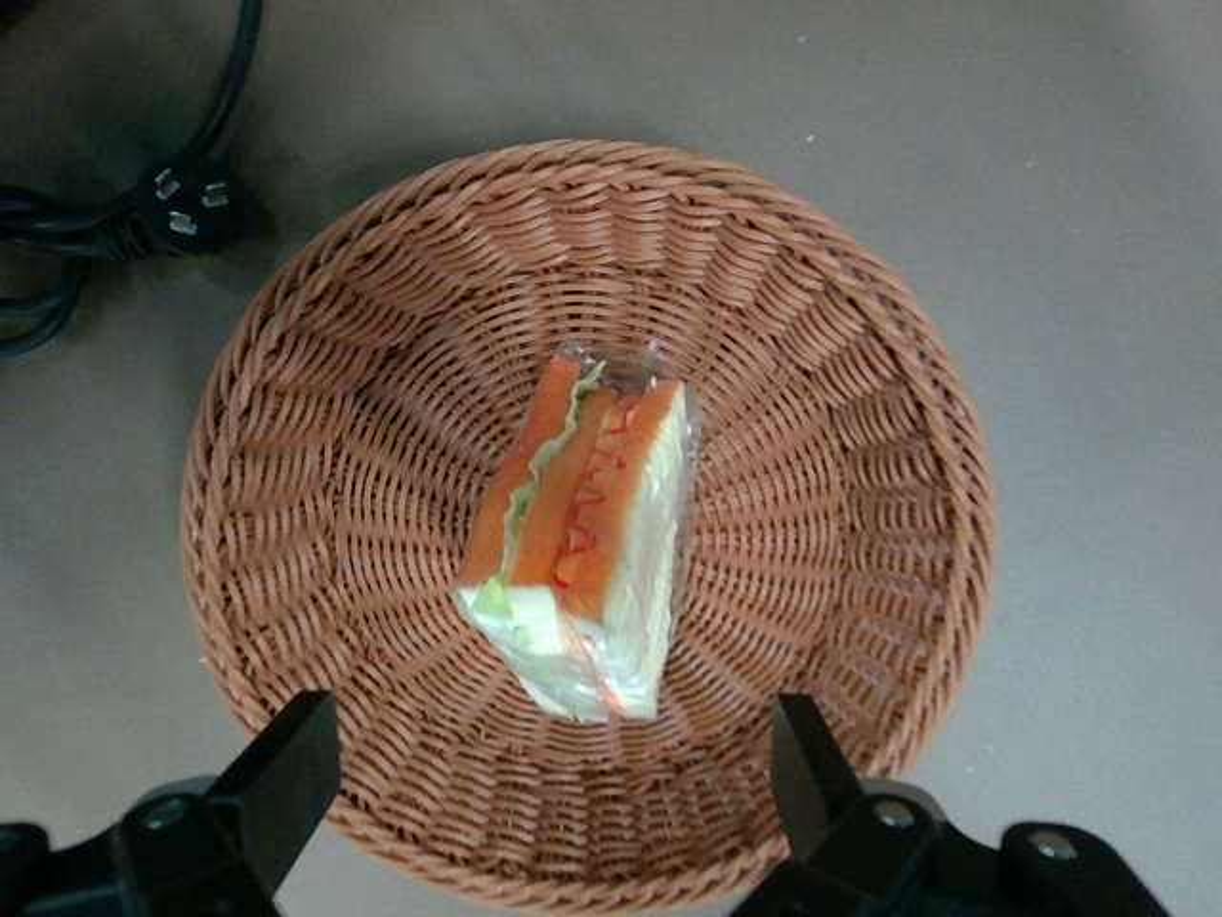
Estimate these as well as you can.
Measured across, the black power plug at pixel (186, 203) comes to 0.039 metres.
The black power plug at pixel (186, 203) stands 0.034 metres high.
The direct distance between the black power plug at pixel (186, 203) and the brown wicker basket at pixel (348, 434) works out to 0.100 metres.
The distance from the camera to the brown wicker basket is 0.298 metres.
